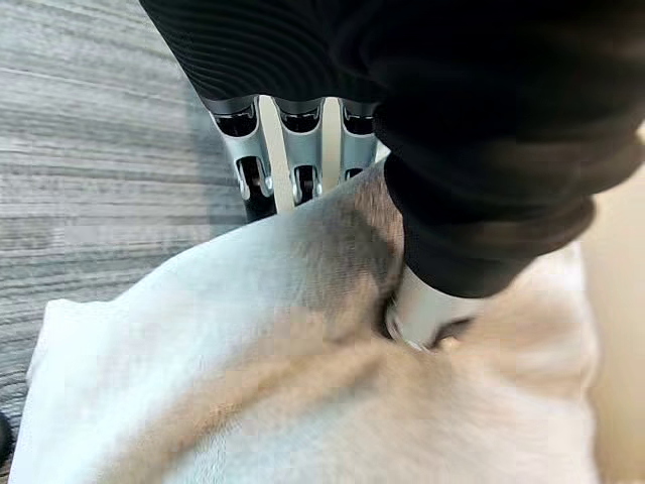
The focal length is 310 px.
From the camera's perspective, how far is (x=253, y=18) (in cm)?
6.3

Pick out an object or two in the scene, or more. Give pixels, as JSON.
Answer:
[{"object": "cushion", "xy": [243, 393]}]

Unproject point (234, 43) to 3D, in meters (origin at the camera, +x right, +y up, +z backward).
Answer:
(-0.022, 0.049, -0.072)

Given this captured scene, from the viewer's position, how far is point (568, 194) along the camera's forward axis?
0.170ft

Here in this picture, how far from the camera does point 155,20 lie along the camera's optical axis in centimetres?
6.9

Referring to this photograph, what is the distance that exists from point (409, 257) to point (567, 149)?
3.4 centimetres

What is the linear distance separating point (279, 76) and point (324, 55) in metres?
0.01

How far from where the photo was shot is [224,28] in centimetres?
6.8

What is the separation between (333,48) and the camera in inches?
2.37

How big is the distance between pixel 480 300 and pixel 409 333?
22 mm

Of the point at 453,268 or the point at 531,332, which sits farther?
the point at 531,332

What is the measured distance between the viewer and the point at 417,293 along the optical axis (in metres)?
0.07

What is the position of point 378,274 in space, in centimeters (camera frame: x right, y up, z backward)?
(1.4, -0.4, -8.6)

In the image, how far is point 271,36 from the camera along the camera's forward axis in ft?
0.22

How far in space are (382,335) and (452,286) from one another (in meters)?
0.03

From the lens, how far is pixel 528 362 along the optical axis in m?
0.10

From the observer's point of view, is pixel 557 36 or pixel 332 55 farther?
pixel 332 55

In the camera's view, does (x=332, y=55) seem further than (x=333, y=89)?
No
